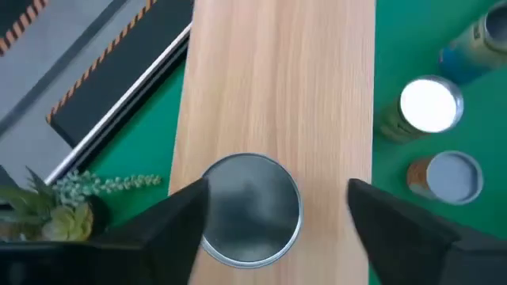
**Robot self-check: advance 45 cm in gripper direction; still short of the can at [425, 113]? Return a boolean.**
False

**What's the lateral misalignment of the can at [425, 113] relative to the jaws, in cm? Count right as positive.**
18.4

